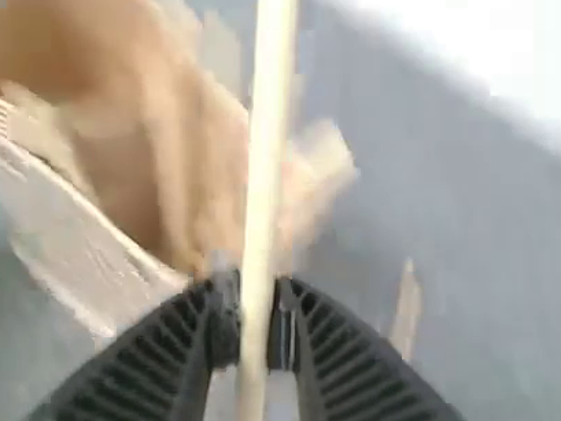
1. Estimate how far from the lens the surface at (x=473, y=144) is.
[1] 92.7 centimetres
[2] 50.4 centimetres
2
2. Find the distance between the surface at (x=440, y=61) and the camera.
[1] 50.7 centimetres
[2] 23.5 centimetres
1
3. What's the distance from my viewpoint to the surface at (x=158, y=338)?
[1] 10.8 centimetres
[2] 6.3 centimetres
1
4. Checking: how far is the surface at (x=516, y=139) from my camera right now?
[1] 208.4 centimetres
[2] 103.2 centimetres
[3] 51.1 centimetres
3
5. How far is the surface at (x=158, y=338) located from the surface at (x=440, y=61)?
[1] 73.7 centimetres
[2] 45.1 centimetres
2
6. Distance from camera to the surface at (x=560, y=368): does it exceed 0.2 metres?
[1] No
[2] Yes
2
